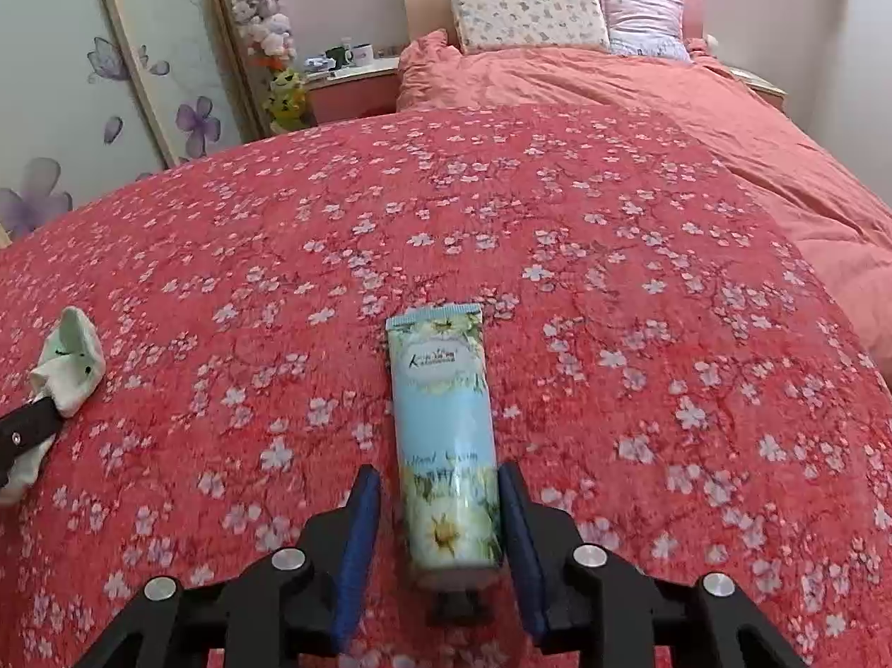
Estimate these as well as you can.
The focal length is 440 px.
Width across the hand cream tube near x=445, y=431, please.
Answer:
I'd say 26 mm.
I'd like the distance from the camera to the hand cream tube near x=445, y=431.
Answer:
112 mm or so.
